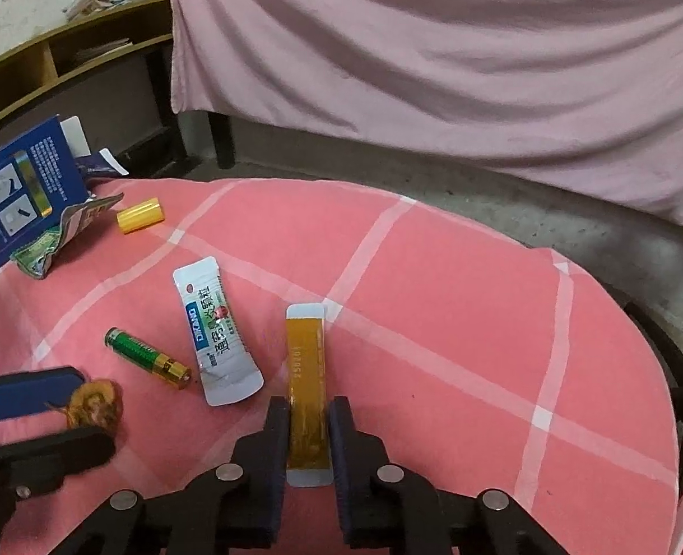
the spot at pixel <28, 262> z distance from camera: 145 mm.
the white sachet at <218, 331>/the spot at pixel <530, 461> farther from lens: The white sachet at <218, 331>.
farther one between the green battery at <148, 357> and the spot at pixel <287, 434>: The green battery at <148, 357>.
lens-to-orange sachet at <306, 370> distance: 120 mm.
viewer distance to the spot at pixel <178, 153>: 1259 mm.
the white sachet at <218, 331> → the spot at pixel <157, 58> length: 1347 mm.
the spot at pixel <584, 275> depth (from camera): 166 mm.
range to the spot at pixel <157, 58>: 966 mm.
